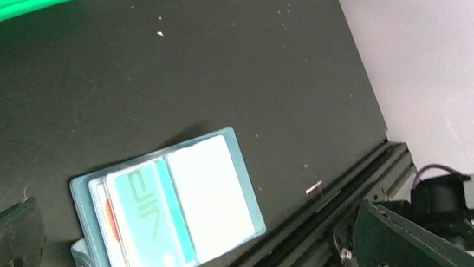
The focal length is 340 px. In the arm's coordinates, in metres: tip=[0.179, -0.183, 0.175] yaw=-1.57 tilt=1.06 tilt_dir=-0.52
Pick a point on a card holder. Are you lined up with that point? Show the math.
Card holder: pixel (214, 197)
Going straight down, the gripper lands at: (23, 235)
Error right in the image ≈ 0.149 m
Error up in the image ≈ 0.038 m
Image right, in the arm's axes = (cos(yaw), sin(yaw)) = (cos(-1.57), sin(-1.57)) = (0.001, -1.000)
Image up, in the arm's axes = (-sin(yaw), cos(yaw)) = (1.000, 0.001)
Move = error right × image right + error up × image up = 0.149 × (0.001, -1.000) + 0.038 × (1.000, 0.001) = (0.038, -0.149) m
Target = tip + move = (0.179, -0.183) + (0.038, -0.149) = (0.217, -0.332) m
Distance to move = √(0.038² + (-0.149)²) = 0.154 m
Lined up (within 0.02 m)? 0.154 ≥ 0.02, so no
